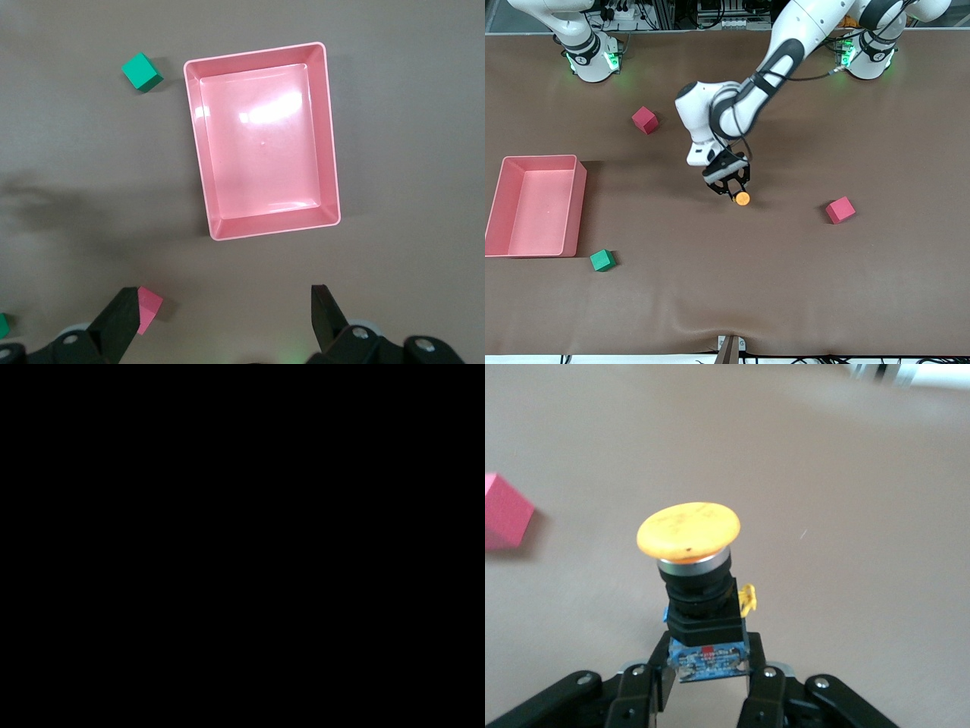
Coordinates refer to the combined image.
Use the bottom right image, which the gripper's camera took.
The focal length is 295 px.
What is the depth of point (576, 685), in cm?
10.5
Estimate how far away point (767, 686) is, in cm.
10.7
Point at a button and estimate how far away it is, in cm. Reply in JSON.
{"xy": [701, 592], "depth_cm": 11.0}
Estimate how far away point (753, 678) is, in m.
0.115
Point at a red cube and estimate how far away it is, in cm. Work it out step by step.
Pixel: (504, 512)
Edges: (510, 484), (510, 548)
Size in the image = 548 - 484 = 64 px
Physical size ≈ 7.1 cm
Depth = focal length · physical size / size in the image = 295 · 7.1 / 64 = 32.7 cm
